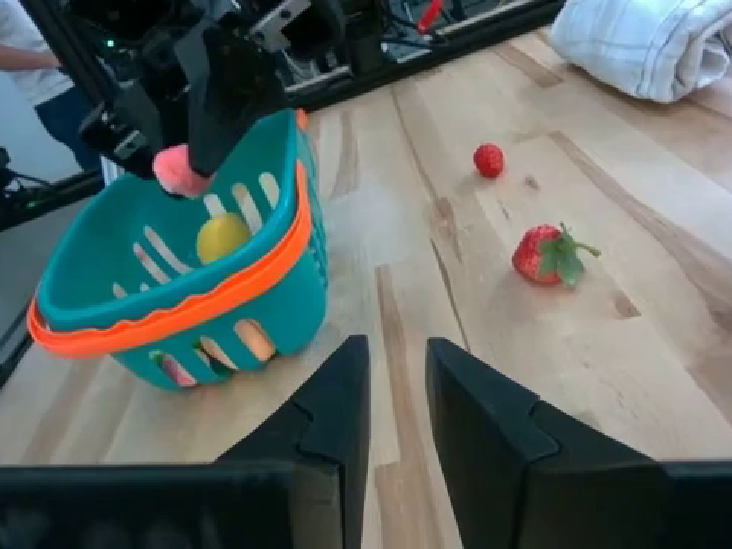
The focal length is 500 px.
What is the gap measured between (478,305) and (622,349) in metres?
0.08

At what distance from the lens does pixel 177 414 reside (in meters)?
0.31

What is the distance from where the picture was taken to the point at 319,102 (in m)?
0.70

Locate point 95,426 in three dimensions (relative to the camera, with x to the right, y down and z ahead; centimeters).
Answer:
(-17.9, 10.0, 32.4)

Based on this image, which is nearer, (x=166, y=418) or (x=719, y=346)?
(x=719, y=346)

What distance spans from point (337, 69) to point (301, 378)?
0.59 meters

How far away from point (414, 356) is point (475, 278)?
69 millimetres

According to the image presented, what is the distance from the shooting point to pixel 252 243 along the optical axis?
0.25 m

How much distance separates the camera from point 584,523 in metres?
0.05

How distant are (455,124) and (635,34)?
0.17 meters

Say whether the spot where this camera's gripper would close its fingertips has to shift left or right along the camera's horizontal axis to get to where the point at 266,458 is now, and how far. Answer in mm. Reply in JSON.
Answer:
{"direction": "left", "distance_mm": 21}

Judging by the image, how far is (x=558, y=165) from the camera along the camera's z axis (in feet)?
1.26

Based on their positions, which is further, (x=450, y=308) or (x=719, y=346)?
(x=450, y=308)

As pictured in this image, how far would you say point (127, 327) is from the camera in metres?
0.25

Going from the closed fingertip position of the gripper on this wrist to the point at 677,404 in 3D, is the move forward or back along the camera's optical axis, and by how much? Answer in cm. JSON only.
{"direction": "forward", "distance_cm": 10.1}

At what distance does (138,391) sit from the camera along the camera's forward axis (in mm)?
339

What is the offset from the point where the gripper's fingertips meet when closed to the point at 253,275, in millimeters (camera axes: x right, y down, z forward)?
(-65, -18, 136)

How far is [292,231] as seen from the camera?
26.1 centimetres

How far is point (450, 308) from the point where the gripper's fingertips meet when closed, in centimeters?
19.6

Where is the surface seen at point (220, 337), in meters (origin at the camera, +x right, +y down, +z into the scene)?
(-0.080, 0.035, 0.273)

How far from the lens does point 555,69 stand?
53.3 cm

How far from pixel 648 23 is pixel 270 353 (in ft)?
1.24

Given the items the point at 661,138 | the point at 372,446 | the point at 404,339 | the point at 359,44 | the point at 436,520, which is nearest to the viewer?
the point at 436,520

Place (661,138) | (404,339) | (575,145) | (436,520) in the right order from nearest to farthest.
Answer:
(436,520), (404,339), (661,138), (575,145)

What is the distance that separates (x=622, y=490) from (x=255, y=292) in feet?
0.71

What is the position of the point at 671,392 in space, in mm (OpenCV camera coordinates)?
(133, 51, 215)
